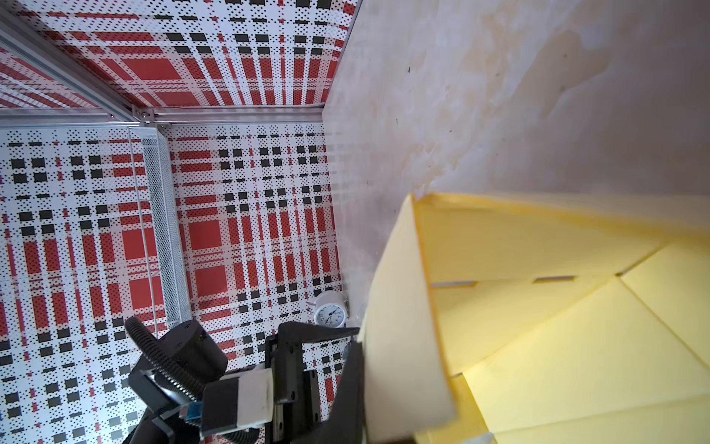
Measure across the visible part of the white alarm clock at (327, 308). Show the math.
Physical span ≈ 7.9 cm
Endpoints: (314, 308), (346, 308)
Apparent span = 346 - 314 = 32 px
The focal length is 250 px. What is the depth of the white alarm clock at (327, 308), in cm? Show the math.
Distance = focal length * physical span / apparent span = 250 * 7.9 / 32 = 61.7 cm
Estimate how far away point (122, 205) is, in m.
0.604
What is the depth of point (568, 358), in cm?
11.8
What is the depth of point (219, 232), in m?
0.666
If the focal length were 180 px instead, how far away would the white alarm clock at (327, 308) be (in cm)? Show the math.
Distance = focal length * physical span / apparent span = 180 * 7.9 / 32 = 44.4 cm
